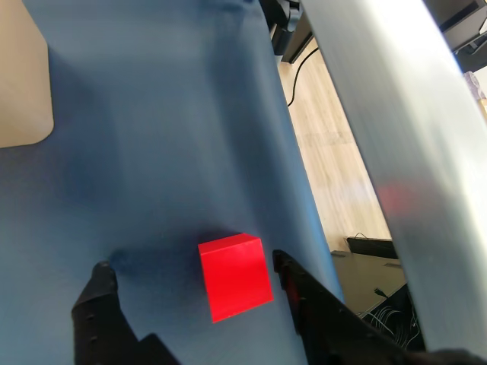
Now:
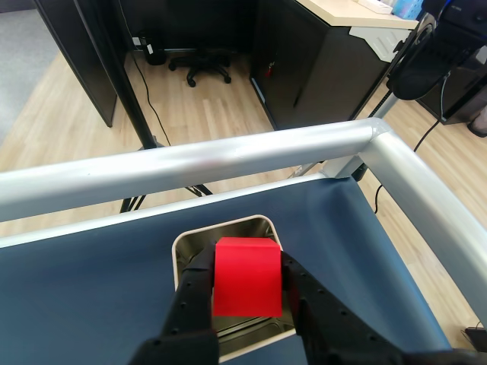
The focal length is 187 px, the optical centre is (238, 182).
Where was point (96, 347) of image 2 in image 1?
out of view
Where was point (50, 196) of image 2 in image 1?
out of view
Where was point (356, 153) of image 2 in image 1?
out of view
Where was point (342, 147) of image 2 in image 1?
out of view
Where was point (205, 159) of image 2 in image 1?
out of view
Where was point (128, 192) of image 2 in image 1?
out of view
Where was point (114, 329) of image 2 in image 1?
out of view
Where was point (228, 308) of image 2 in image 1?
moved
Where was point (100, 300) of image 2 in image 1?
out of view
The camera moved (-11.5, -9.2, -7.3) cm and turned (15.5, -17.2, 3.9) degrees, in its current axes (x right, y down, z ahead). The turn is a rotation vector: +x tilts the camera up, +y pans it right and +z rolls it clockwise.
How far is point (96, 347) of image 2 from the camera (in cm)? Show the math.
Same point in image 1: out of view, so can't triangulate
Estimated depth ≈ 18.2 cm
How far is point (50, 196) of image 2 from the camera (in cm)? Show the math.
Same point in image 1: out of view, so can't triangulate
Estimated depth ≈ 16.3 cm
